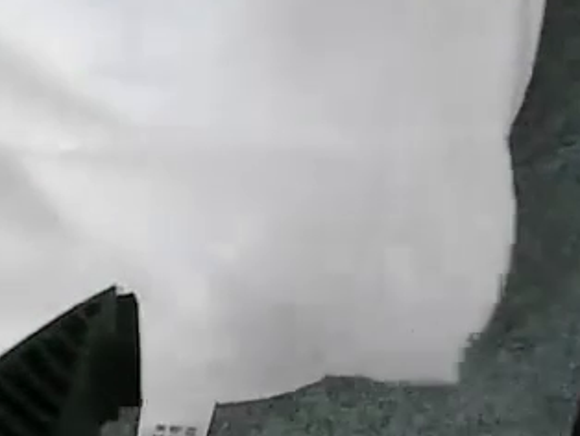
**In this picture, how far from the camera is the folded white cotton shirt near (x=80, y=48)? Use inches. Reply in plain English.**
Measured from the camera, the folded white cotton shirt near (x=80, y=48) is 8.4 inches away.

**Distance of the surface at (x=72, y=115) relative to the folded white cotton shirt near (x=80, y=48)? Use inches. Reply in plain English.**
The real-world distance between the folded white cotton shirt near (x=80, y=48) and the surface at (x=72, y=115) is approximately 0.7 inches.

**How far into the scene is the surface at (x=575, y=303), counting from the camera? Use inches. Reply in plain English.**
Relative to the camera, the surface at (x=575, y=303) sits at a depth of 10.4 inches.

**Tell me which of the surface at (x=534, y=128) and the surface at (x=24, y=396) sits nearer to the lens. Reply in plain English.**
When the surface at (x=534, y=128) and the surface at (x=24, y=396) are compared by distance to the camera, the closer is the surface at (x=24, y=396).

**Can you tell me whether the surface at (x=72, y=115) or the surface at (x=562, y=324) is closer to the camera? Reply in plain English.**
Of the surface at (x=72, y=115) and the surface at (x=562, y=324), the shallower in depth is the surface at (x=72, y=115).

**Depth reading at the surface at (x=519, y=268)? Use inches. Reply in plain English.**
The distance between the camera and the surface at (x=519, y=268) comes out to 10.2 inches.

